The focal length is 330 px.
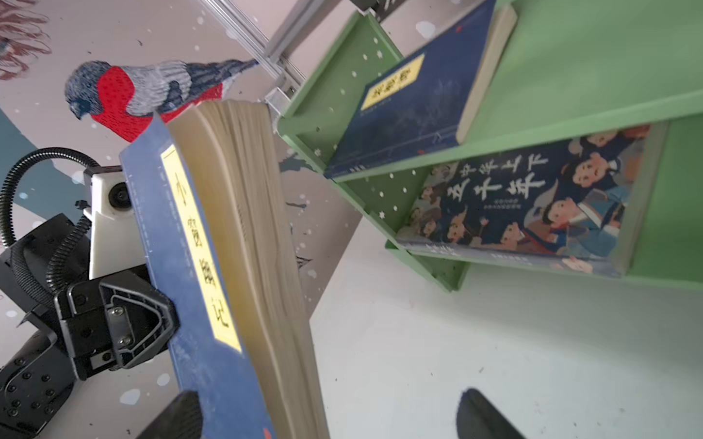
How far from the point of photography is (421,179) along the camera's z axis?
48.3 cm

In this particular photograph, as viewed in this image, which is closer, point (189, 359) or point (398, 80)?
point (189, 359)

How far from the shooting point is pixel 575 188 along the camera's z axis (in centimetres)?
29.8

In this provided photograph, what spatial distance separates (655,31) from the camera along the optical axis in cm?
17.3

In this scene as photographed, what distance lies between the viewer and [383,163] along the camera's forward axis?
29.7 centimetres

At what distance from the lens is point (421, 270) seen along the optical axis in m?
0.507

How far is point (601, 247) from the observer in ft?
0.833

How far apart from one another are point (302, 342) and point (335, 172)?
0.751 ft

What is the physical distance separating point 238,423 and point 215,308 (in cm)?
6.3

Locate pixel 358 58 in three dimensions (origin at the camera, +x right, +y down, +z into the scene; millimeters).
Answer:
(7, -194, 422)

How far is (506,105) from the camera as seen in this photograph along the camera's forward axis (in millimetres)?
221

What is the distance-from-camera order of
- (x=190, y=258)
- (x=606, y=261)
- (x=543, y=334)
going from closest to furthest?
(x=190, y=258)
(x=606, y=261)
(x=543, y=334)

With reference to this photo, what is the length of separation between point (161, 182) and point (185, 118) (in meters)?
0.041

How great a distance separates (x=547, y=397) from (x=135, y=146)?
43.4 centimetres

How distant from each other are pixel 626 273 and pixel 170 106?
2.548 feet

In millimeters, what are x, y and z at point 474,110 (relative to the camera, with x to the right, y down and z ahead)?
(86, -73, 240)

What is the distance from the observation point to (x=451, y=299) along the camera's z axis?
52.0 centimetres

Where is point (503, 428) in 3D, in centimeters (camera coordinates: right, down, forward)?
(3.5, 4.6, 7.9)

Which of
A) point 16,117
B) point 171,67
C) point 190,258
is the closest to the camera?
point 190,258

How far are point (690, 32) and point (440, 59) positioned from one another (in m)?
0.165

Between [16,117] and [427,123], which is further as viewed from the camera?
[16,117]

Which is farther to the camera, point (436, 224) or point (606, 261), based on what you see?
point (436, 224)

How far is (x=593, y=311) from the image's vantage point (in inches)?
14.91
